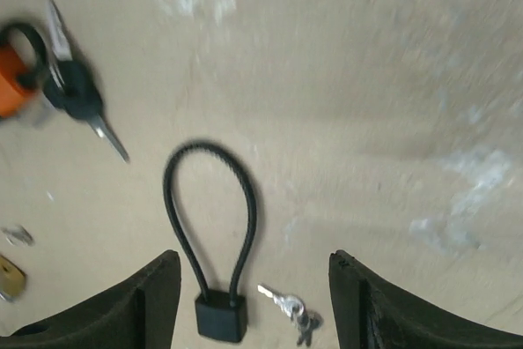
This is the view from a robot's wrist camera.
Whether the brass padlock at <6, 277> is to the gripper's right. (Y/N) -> N
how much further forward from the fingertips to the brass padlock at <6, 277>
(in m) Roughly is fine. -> 0.09 m more.
